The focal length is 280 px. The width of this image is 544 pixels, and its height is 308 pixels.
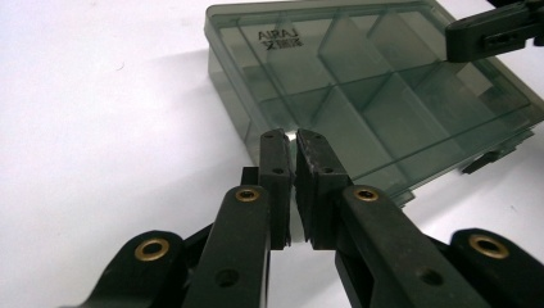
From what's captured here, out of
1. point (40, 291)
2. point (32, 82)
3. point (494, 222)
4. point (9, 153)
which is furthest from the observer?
point (494, 222)

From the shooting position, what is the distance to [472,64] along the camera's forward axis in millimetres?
195

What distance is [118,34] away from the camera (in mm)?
190

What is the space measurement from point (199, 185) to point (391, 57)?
15.2 centimetres

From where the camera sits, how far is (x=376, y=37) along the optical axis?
197 mm

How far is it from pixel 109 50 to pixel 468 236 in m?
0.21

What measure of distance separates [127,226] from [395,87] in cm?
16.9

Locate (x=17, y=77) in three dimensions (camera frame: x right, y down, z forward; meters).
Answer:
(-0.143, -0.043, 0.155)

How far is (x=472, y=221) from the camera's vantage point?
0.18 meters

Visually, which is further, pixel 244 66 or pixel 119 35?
pixel 119 35

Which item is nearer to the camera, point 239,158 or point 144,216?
point 144,216

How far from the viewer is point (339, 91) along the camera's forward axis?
5.94 inches

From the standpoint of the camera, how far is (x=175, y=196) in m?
0.14

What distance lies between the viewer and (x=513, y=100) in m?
0.18

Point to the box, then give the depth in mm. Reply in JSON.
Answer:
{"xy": [359, 82], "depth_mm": 167}

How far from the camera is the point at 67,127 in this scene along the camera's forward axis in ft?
0.48

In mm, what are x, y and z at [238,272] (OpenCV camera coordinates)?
(-6, 22, 51)

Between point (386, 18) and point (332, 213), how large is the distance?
7.42 inches
